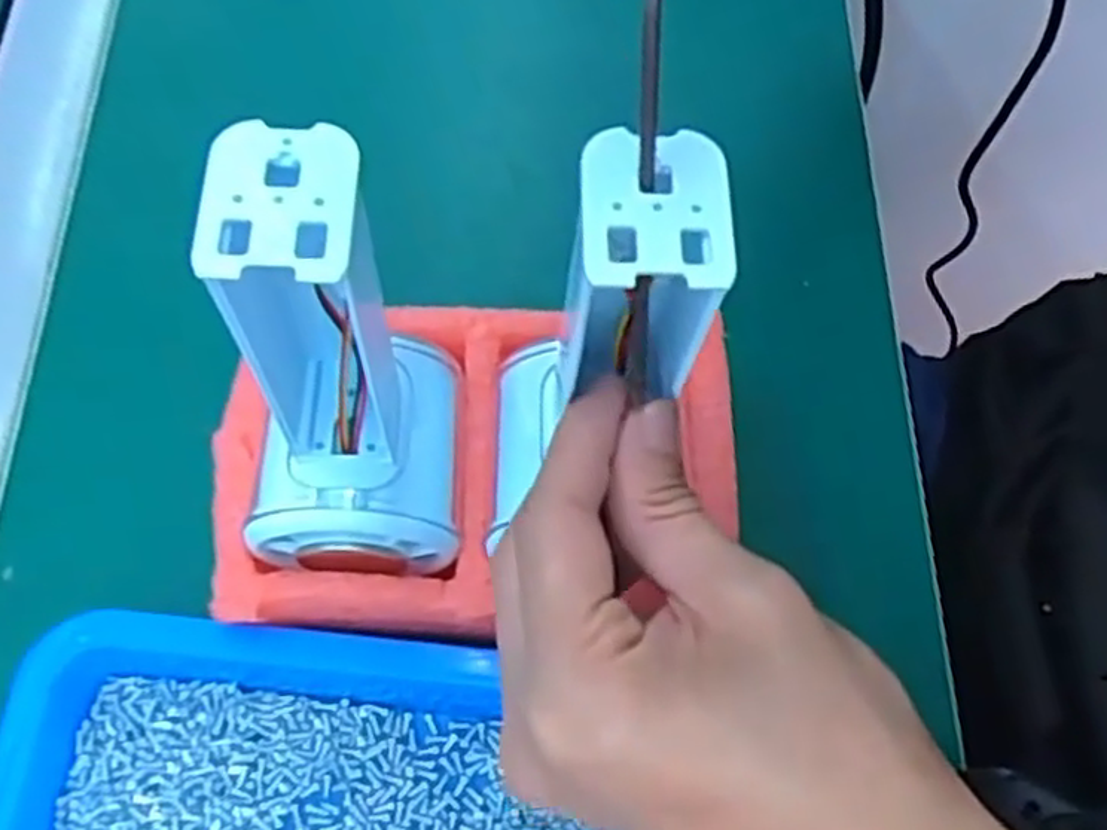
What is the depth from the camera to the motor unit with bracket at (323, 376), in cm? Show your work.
Edge pixels: (286, 128), (371, 572)
Actual size parallel to the image plane ≈ 10.2 cm
Size in the image = √((371 - 286)² + (572 - 128)²) = 452 px
Focal length ≈ 1000 px
Depth = focal length × actual size / size in the image = 1000 × 10.2 / 452 = 22.6 cm
